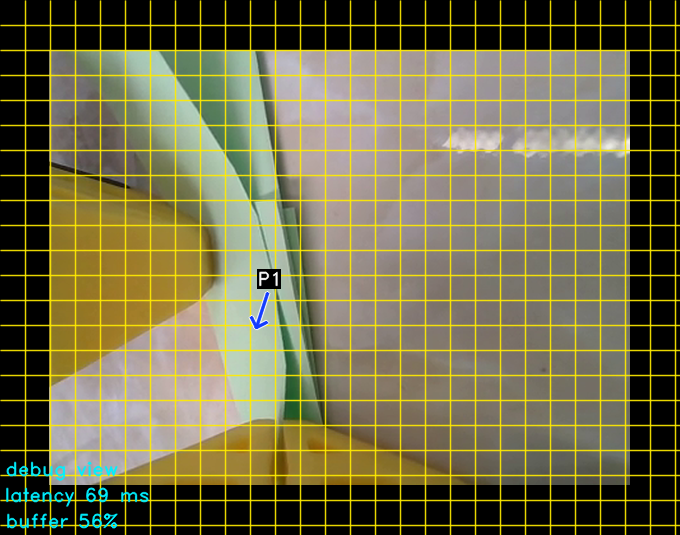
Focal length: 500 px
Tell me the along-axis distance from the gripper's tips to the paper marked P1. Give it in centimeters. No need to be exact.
1 centimeter
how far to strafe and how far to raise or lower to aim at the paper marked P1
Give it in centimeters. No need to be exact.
left by 1 centimeter / up by 2 centimeters
